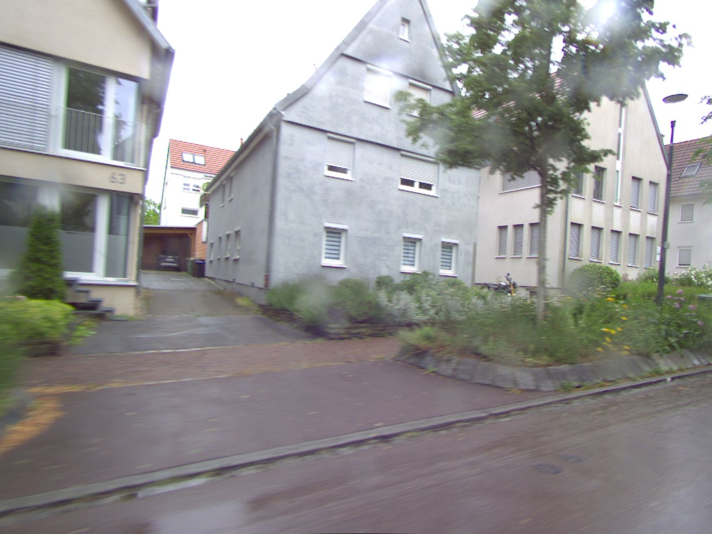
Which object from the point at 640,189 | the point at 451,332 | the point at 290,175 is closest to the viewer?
the point at 451,332

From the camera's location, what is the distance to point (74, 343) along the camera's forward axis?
7142 mm

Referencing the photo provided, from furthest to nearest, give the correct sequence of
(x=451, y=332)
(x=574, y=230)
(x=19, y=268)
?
(x=574, y=230) → (x=19, y=268) → (x=451, y=332)

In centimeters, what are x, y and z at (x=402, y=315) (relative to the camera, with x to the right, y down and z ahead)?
(102, 103, 967)

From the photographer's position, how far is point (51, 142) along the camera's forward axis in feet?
33.3

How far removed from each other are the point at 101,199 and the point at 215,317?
3849mm

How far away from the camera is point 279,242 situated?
12.7 meters

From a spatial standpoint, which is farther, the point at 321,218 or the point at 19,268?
the point at 321,218

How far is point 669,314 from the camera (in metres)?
7.82

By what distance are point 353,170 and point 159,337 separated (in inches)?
313

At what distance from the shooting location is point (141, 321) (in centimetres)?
966

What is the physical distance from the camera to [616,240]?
2152 cm

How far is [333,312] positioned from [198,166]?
36.9 m

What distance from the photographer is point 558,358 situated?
6.15 meters

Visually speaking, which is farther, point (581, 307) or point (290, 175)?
point (290, 175)

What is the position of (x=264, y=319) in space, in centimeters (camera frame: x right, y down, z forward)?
(-230, 126, 1104)

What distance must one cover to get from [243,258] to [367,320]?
26.3 feet

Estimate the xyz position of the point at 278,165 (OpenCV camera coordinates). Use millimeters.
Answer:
(-2206, -2784, 12585)

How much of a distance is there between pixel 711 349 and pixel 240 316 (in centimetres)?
996

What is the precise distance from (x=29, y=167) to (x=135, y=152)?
303cm

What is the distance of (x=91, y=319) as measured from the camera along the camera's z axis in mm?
9307

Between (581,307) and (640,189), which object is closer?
(581,307)

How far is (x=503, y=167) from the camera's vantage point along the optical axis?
9216 millimetres
